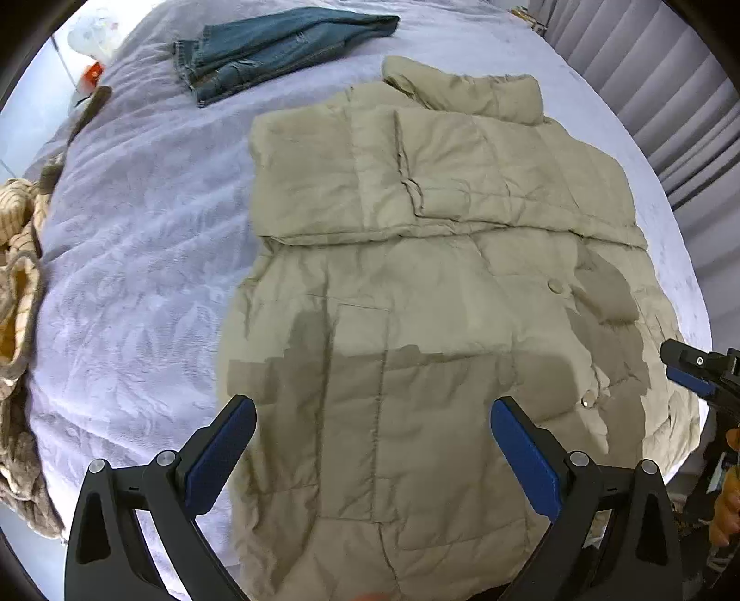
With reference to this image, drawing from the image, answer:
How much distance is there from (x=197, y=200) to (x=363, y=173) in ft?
0.523

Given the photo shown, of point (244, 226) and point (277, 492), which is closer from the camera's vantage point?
point (277, 492)

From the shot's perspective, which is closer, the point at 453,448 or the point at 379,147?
the point at 453,448

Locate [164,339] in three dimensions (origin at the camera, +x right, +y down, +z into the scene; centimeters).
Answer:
(-14.4, 1.5, 16.3)

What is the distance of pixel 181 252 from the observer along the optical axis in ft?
0.643

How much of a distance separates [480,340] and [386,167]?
14.8 centimetres

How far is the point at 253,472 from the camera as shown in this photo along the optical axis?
0.448 feet

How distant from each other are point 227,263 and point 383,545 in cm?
22.2

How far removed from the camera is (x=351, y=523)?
0.439 ft

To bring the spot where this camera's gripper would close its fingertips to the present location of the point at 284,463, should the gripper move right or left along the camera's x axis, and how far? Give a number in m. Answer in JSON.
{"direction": "left", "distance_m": 0.048}

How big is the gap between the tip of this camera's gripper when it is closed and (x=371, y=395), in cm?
2.9

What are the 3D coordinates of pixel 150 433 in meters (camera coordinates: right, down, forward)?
(-0.159, 0.084, 0.150)

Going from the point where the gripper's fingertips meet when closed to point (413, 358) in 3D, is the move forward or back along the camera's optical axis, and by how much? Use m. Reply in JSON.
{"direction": "forward", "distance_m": 0.037}

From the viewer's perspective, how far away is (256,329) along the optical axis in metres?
0.160

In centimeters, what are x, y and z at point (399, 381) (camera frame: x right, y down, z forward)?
(1.6, 3.7, 16.2)

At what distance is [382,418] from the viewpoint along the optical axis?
0.507 feet

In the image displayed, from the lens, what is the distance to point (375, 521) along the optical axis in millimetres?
134

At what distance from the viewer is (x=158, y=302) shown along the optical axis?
0.565ft

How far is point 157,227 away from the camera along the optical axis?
19.8 cm

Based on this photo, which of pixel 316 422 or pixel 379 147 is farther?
pixel 379 147

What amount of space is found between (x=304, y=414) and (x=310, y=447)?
0.063 ft

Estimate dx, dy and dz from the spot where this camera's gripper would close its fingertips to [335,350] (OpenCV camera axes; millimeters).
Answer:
(-20, -16, 34)

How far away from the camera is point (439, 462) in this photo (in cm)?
14.6

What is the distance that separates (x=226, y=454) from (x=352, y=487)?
87 millimetres

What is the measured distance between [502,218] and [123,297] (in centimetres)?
31.1
